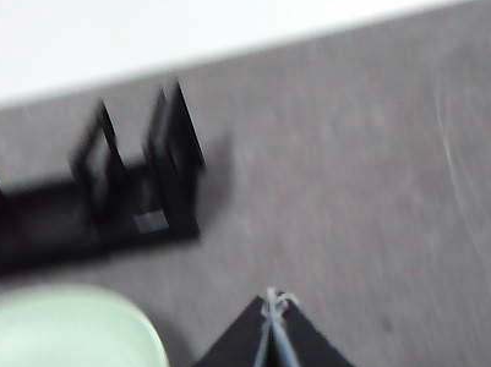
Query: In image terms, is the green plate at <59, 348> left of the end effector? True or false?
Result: true
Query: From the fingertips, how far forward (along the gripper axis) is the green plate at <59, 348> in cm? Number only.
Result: 17.1
